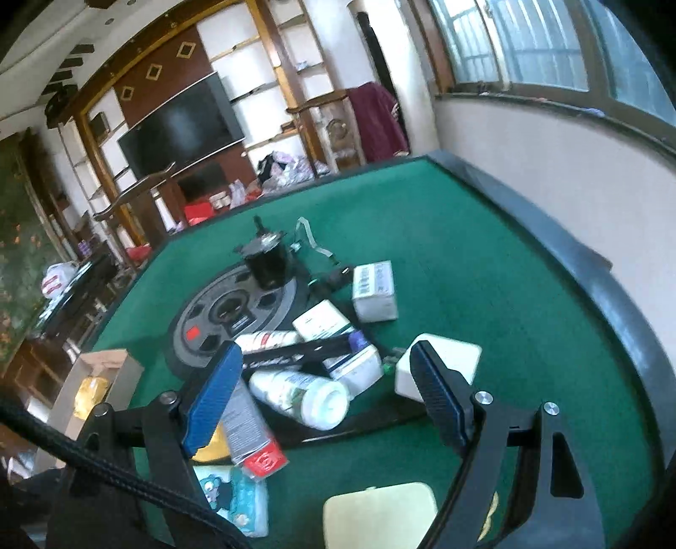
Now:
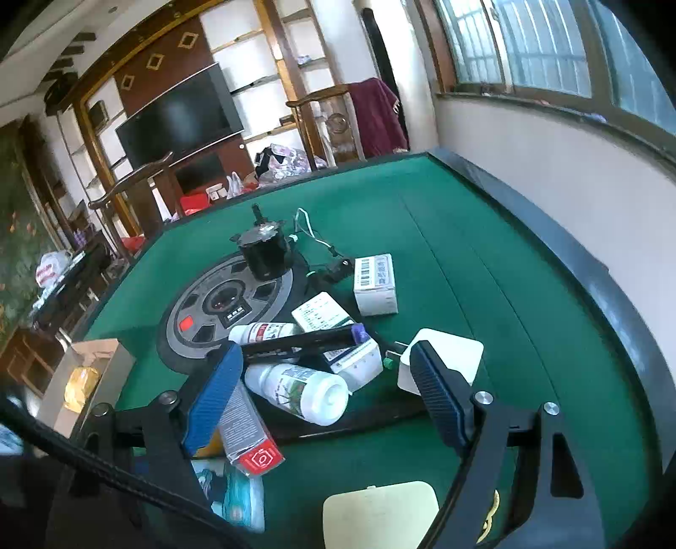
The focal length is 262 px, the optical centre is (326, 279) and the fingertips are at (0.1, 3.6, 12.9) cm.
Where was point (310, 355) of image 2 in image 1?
[311, 362]
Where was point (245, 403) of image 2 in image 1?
[249, 408]
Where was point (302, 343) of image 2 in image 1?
[304, 350]
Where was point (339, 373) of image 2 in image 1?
[339, 380]
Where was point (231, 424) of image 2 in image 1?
[235, 430]
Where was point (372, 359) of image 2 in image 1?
[370, 365]
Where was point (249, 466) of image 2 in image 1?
[253, 469]
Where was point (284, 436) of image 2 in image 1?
[287, 440]
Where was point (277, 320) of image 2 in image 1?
[280, 328]
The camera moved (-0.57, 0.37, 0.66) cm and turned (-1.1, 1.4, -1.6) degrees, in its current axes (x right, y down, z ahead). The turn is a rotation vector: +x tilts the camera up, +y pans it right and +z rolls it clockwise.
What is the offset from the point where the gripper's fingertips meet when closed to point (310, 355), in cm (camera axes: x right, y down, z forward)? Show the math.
In image 1: (311, 362)
Lens distortion: small
Corrected for the turn = (311, 362) rotated by (1.1, -1.4, 1.6) degrees = (302, 356)
Parallax in x = 302 - 310 = -8 px, too small to triangulate
Depth by eye ≈ 17.3 cm
Right of the camera ≈ -1.1 cm
Down from the camera ≈ 5.2 cm
Offset = (right, down, depth) - fingertips = (-1.1, 5.2, 17.3) - (0.1, 3.6, 12.9) = (-1.2, 1.6, 4.4) cm
Is that point where the fingertips would close? no
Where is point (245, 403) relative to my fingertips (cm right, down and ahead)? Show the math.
In image 1: (249, 408)
Lens distortion: too large to triangulate
Depth by eye ≈ 14.7 cm
Right of the camera ≈ -5.1 cm
Down from the camera ≈ 7.9 cm
Offset = (right, down, depth) - fingertips = (-5.1, 7.9, 14.7) - (0.1, 3.6, 12.9) = (-5.2, 4.3, 1.8) cm
Is that point where the fingertips would close? no
